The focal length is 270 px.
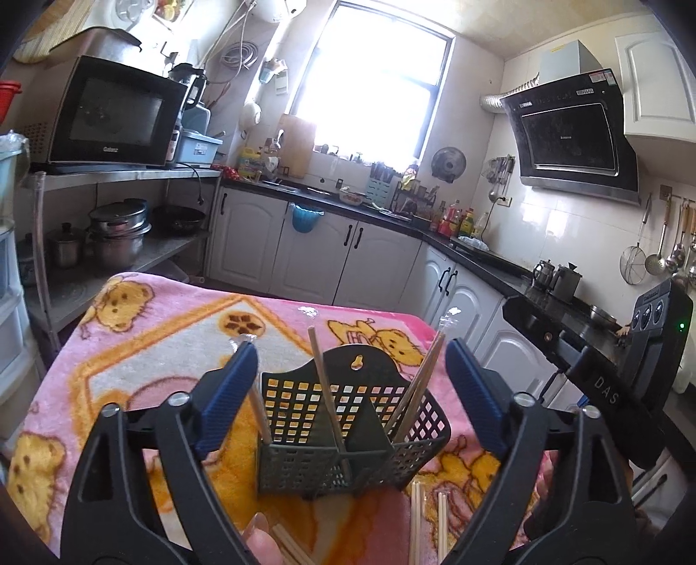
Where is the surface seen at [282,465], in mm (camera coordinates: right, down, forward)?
(-54, 155, 177)

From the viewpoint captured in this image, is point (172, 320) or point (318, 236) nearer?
point (172, 320)

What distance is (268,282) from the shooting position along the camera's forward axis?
162.4 cm

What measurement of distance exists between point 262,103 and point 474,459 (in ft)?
7.540

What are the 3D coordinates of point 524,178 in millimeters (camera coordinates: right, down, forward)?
(1134, -632, 1363)

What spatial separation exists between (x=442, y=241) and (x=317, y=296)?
32.59 inches

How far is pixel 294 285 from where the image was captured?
1646mm

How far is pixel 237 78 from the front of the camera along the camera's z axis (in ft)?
4.421

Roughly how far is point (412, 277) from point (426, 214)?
2.084ft

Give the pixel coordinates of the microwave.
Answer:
(115, 115)

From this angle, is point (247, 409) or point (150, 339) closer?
point (247, 409)

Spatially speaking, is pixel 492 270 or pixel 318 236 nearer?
pixel 492 270

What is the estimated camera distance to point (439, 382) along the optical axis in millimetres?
485

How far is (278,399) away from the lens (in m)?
0.237

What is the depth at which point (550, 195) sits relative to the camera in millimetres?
1216

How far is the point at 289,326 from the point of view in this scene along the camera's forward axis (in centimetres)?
52.4

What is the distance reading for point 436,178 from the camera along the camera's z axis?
2.004m

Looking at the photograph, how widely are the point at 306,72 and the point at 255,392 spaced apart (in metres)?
2.437
